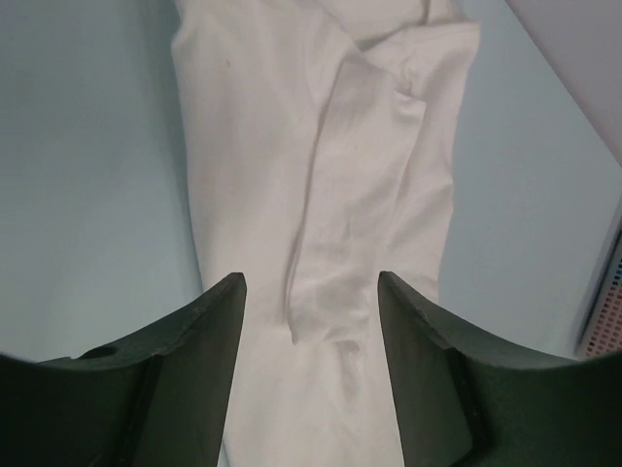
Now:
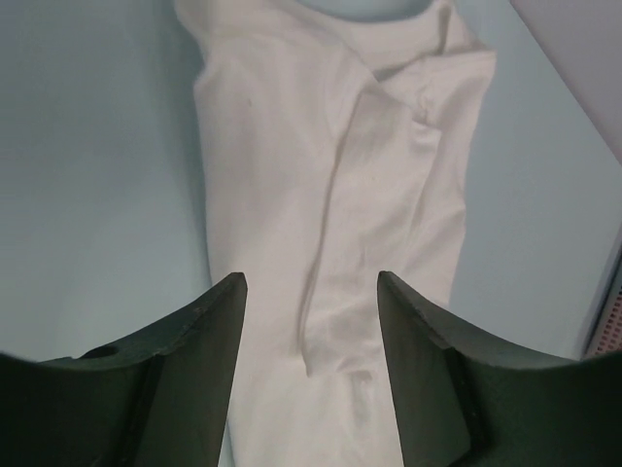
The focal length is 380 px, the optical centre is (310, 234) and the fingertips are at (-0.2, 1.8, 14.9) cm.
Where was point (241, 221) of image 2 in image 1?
[224, 189]
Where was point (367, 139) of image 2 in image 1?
[349, 107]
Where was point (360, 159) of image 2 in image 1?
[342, 126]
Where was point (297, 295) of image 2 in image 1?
[283, 262]
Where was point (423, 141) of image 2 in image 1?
[407, 112]
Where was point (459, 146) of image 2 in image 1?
[445, 120]
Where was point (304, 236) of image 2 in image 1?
[288, 205]
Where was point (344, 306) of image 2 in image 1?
[330, 276]
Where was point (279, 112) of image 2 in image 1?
[259, 76]
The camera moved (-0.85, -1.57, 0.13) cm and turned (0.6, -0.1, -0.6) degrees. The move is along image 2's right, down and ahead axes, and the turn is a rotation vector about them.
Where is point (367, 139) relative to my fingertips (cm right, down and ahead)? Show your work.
In image 1: (349, 107)
Lens distortion: small
Without the rotation = (349, 107) rotated by (-0.6, 0.1, 0.6) degrees = (351, 112)
Disparity in y = 112 - 139 = -27 px
Pixels from centre = 112 - 234 = -122 px
Depth = (focal length * move down - pixels from centre * move ahead) / disparity = (380 * (-1.57) - (-122) * 0.13) / (-27) = (-596.6 - (-15.86)) / (-27) = -580.74 / (-27) = 21.5 cm
Right of the camera = (x - centre x) * depth / focal length = (367 - 310) * 21.5 / 380 = 3.2 cm
Down from the camera = (y - centre y) * depth / focal length = (139 - 234) * 21.5 / 380 = -5.4 cm
Offset = (right, down, depth) - fingertips = (3.2, -5.4, 21.5) - (-0.2, 1.8, 14.9) = (3.4, -7.2, 6.6) cm
Between the fingers? no
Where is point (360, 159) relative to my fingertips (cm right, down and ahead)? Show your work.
In image 1: (342, 126)
Lens distortion: small
Without the rotation = (342, 126) rotated by (-0.6, 0.1, 0.6) degrees = (344, 131)
Disparity in y = 131 - 159 = -28 px
Pixels from centre = 131 - 234 = -103 px
Depth = (focal length * move down - pixels from centre * move ahead) / disparity = (380 * (-1.57) - (-103) * 0.13) / (-28) = (-596.6 - (-13.39)) / (-28) = -583.21 / (-28) = 20.8 cm
Right of the camera = (x - centre x) * depth / focal length = (360 - 310) * 20.8 / 380 = 2.7 cm
Down from the camera = (y - centre y) * depth / focal length = (159 - 234) * 20.8 / 380 = -4.1 cm
Offset = (right, down, depth) - fingertips = (2.7, -4.1, 20.8) - (-0.2, 1.8, 14.9) = (2.9, -5.9, 5.9) cm
Between the fingers? no
